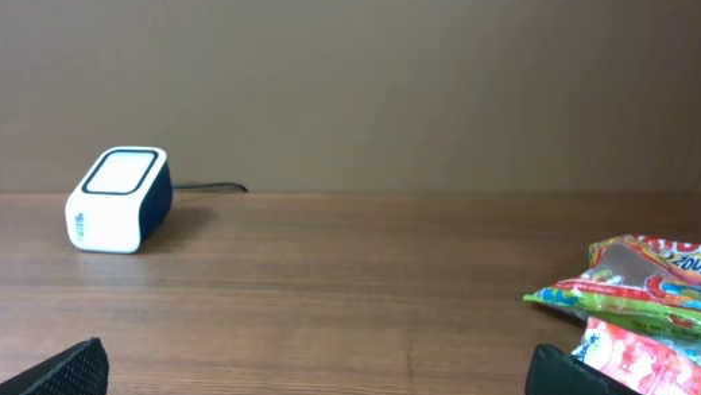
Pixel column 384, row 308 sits 408 millimetres from the camera.
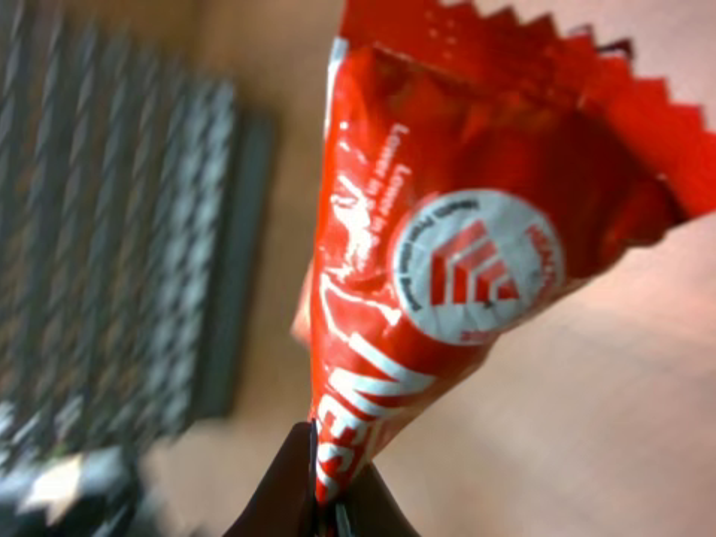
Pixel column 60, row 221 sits 333 millimetres from the camera.
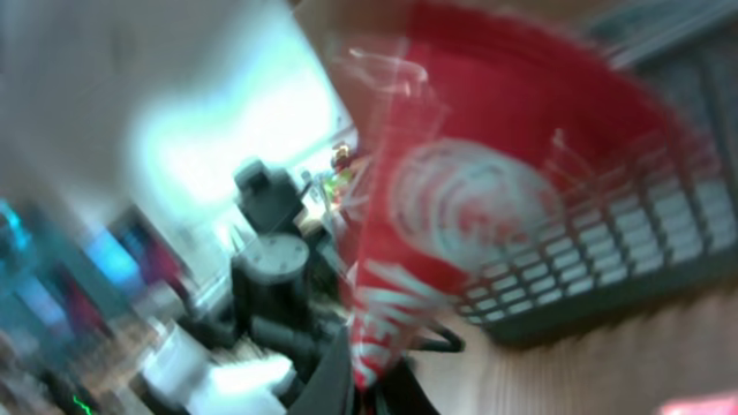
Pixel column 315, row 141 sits 2744 millimetres from the camera.
